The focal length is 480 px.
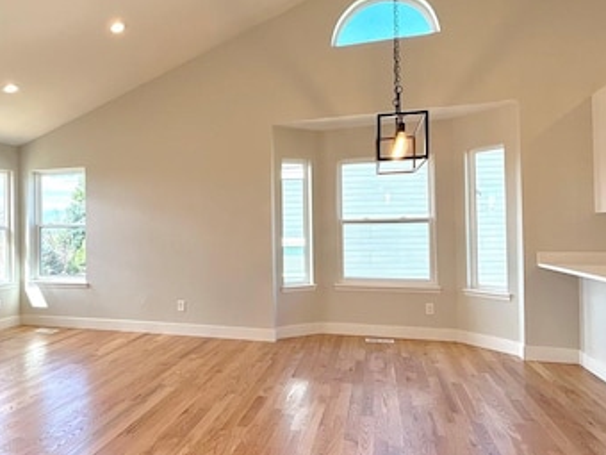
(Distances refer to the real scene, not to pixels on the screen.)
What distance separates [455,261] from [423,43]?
2336 millimetres

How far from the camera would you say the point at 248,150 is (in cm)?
539

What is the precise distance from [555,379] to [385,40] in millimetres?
3480

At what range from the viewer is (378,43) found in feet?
17.0

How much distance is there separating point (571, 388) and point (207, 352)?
310 cm

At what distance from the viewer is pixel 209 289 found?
5.48m

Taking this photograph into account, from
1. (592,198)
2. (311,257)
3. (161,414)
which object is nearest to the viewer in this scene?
(161,414)

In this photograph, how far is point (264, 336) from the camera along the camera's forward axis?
5384 mm

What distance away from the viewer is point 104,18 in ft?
13.1

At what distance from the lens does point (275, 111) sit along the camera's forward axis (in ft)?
17.5

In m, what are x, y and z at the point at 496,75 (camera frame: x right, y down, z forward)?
(1.77, -1.45, 5.03)

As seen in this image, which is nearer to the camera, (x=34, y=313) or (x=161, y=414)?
(x=161, y=414)

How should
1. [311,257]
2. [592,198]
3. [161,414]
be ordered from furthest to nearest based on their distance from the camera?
[311,257], [592,198], [161,414]

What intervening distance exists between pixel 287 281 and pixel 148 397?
2.47 meters

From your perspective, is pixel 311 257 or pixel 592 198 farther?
pixel 311 257

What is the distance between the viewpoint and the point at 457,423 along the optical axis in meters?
3.40

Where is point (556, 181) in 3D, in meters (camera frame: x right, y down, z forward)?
(2.25, -0.43, 4.97)

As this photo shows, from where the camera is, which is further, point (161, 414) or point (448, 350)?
point (448, 350)

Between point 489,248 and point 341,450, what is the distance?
327 centimetres

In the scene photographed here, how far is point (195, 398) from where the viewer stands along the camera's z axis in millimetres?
3534

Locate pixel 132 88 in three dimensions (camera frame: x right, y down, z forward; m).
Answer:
(-2.10, -1.70, 5.55)

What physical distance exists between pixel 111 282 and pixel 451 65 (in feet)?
14.8

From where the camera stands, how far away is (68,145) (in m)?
5.73
